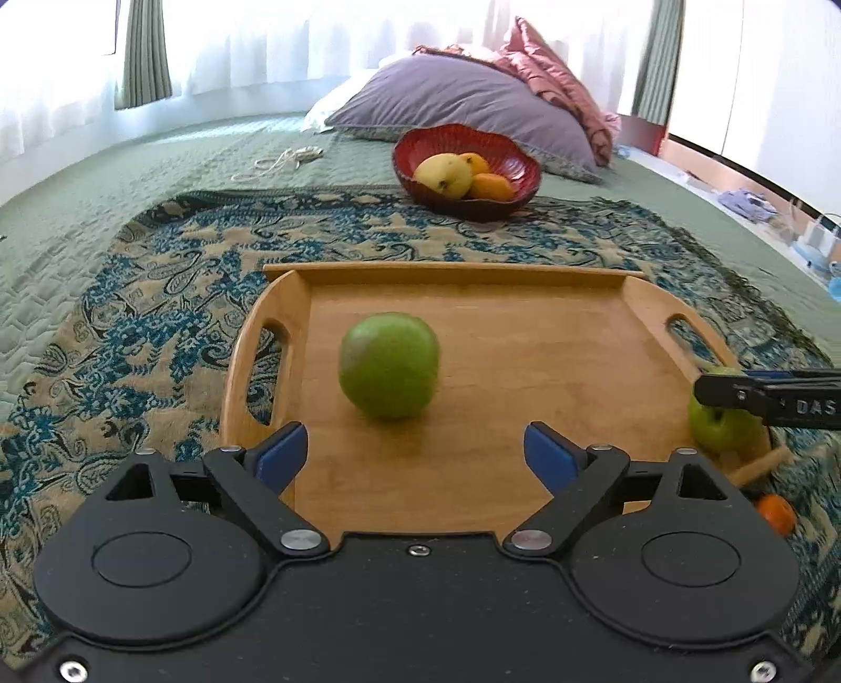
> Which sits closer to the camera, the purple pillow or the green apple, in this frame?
The green apple is closer.
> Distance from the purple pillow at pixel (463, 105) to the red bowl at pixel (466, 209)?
I get 49.8 cm.
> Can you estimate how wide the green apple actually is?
Something like 5.2 cm.
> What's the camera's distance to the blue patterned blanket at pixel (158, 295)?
I'd estimate 30.4 cm.
